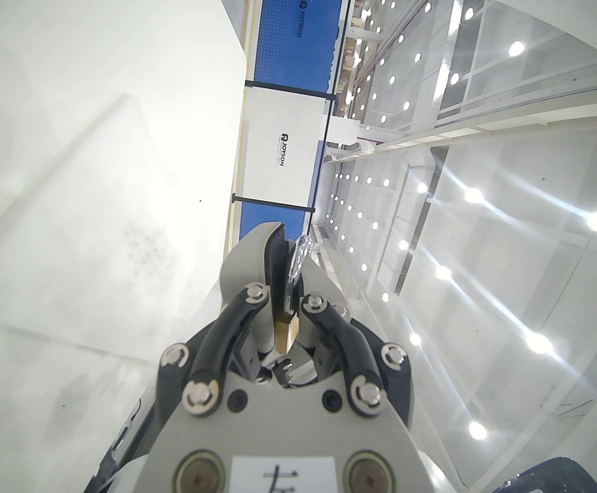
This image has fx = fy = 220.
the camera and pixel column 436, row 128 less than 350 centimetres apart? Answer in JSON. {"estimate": false}
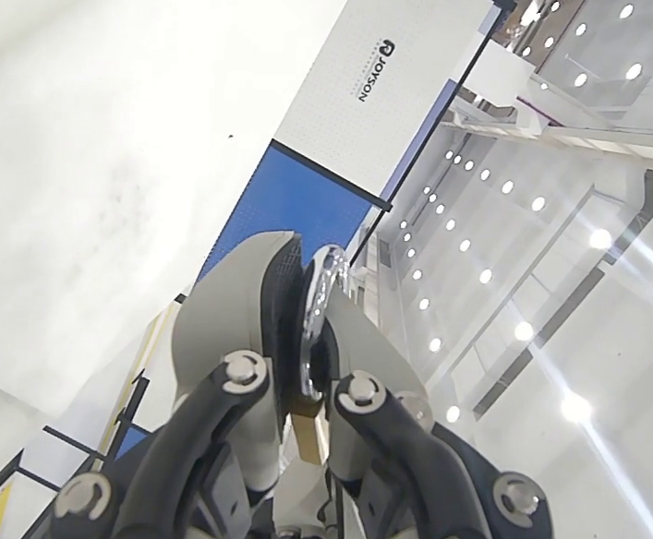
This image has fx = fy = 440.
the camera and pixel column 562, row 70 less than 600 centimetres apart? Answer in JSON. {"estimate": false}
